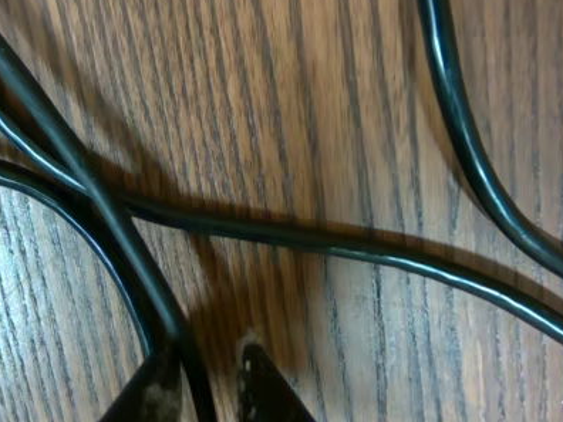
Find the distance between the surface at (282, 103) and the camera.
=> 9.1 centimeters, roughly.
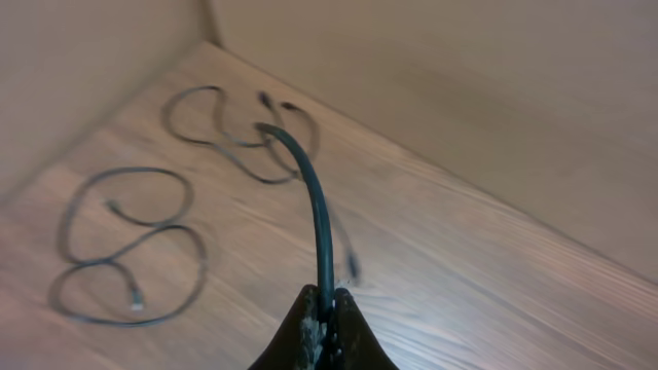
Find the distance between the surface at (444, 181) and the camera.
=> 61.6 centimeters, roughly.
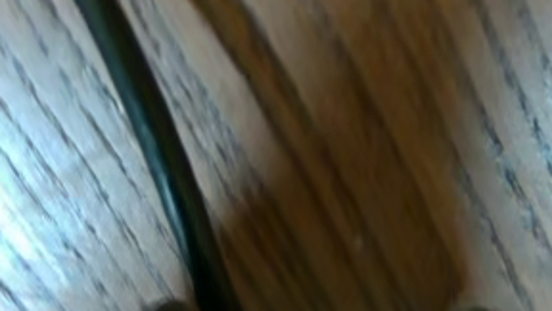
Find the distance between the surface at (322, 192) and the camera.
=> 9.3 centimeters, roughly.
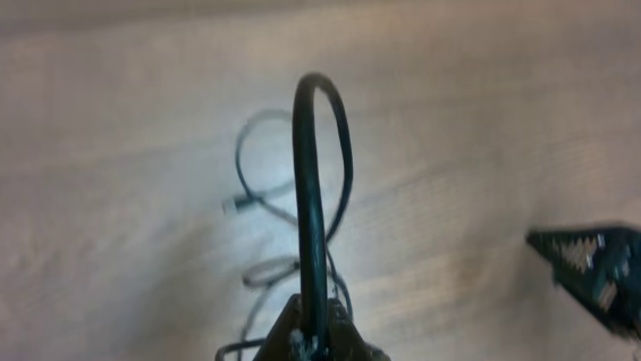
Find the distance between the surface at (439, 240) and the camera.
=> 48.3 centimeters, roughly.
